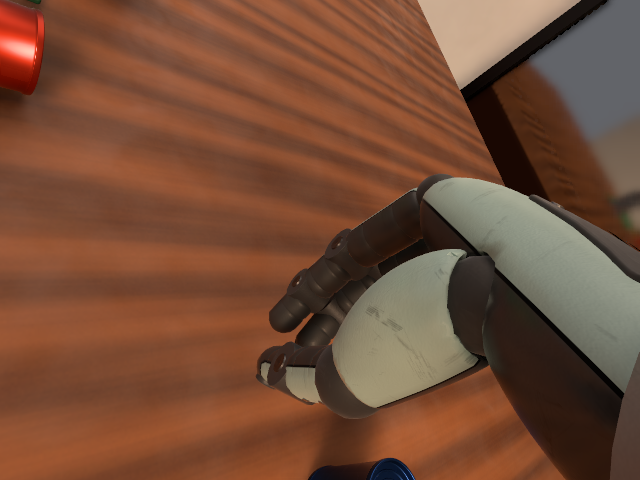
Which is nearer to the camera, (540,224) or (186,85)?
(540,224)

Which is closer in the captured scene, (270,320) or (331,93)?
(270,320)

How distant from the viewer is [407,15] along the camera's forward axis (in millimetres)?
814

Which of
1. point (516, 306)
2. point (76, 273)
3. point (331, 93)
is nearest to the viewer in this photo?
point (516, 306)

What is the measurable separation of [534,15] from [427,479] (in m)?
1.108

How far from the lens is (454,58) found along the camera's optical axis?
1173 millimetres

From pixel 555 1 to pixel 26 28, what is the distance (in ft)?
3.774

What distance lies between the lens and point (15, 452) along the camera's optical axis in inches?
6.56

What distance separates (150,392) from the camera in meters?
0.210

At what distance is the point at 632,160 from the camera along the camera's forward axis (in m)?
0.814

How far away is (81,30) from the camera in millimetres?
276

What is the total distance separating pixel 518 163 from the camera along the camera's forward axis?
0.964m

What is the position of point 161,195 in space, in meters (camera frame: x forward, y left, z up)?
(0.263, 0.099, 0.028)

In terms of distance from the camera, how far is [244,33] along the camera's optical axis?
1.328 ft

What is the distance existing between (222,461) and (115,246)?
127 mm

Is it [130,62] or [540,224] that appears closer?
[540,224]

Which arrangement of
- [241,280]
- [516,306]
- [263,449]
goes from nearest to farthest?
[516,306], [263,449], [241,280]

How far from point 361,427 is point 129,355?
0.164m

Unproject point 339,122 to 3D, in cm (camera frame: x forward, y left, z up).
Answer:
(45.5, -2.1, 12.6)

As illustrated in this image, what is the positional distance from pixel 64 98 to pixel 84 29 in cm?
6.4

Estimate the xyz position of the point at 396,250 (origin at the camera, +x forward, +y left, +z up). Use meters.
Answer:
(0.133, -0.024, -0.003)

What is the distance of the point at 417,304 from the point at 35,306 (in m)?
0.187

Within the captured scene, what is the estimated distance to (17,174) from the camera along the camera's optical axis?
212 millimetres
